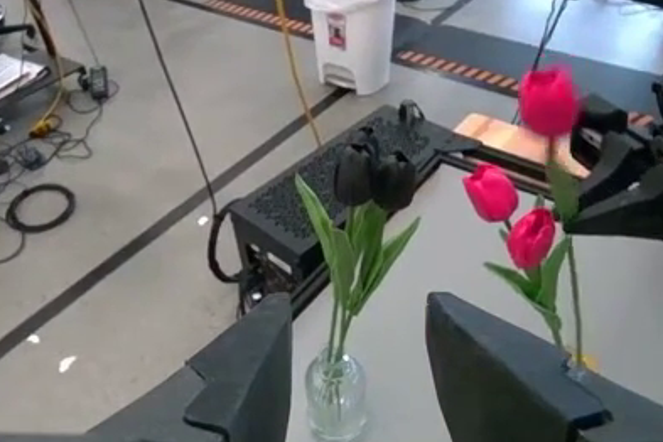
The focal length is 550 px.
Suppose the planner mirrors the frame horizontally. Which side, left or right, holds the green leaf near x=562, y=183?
Left
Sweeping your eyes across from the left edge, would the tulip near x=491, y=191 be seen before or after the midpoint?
After
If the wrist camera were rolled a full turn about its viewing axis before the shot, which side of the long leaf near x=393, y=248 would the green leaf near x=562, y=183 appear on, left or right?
Right
